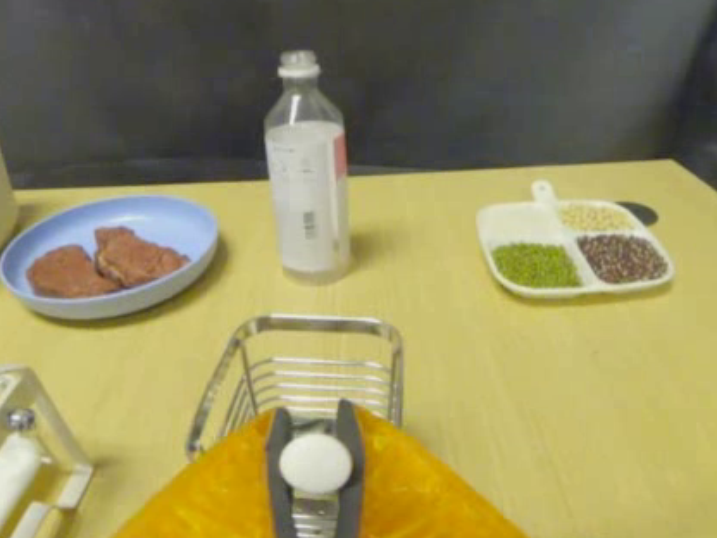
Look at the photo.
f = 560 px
(1) Find a plate. Give the pixel, then the depth in cm.
Solution: (180, 237), 51.2 centimeters
